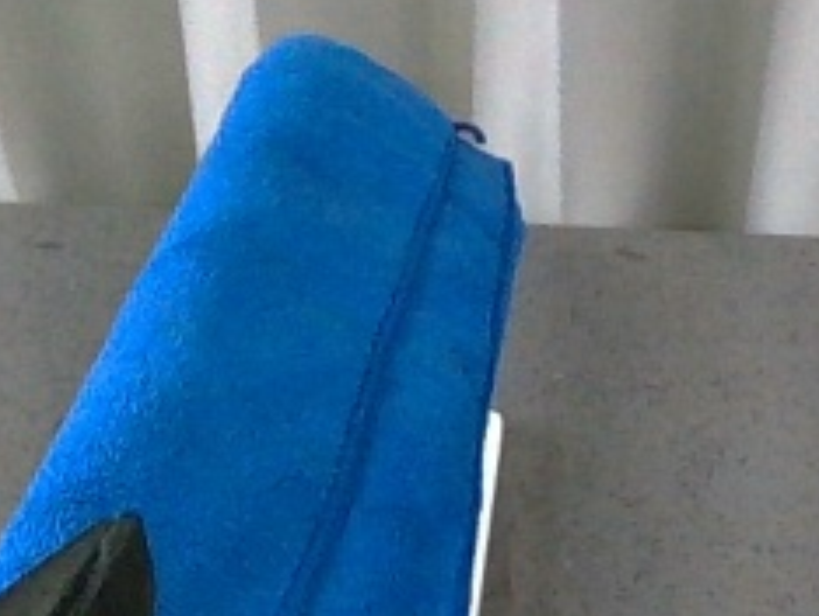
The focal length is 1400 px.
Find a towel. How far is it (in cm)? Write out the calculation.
Location: (281, 474)
Edges: (24, 502), (483, 554)
Size in pixels = sqrt((483 - 24)**2 + (554 - 502)**2) = 462 px
True size ~ 10.8 cm
Depth = focal length * true size / size in pixels = 1400 * 10.8 / 462 = 32.7 cm
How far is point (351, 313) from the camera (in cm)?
38.1
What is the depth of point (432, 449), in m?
0.36
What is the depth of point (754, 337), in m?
0.64
